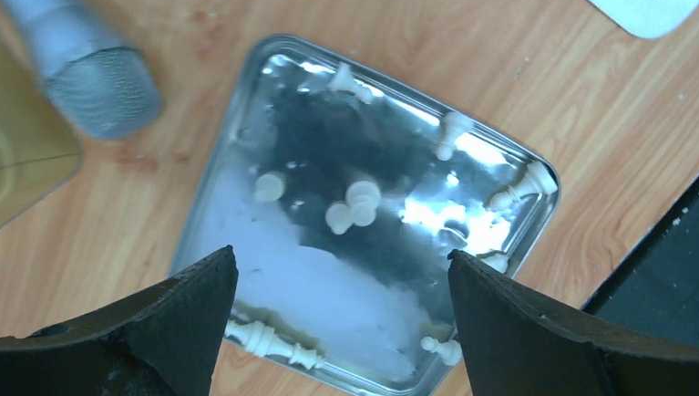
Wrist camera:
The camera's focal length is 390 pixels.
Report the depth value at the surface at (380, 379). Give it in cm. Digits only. 26.6
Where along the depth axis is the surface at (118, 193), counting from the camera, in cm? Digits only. 24.0
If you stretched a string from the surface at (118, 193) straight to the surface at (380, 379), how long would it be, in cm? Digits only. 20.9
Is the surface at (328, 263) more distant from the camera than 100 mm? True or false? True
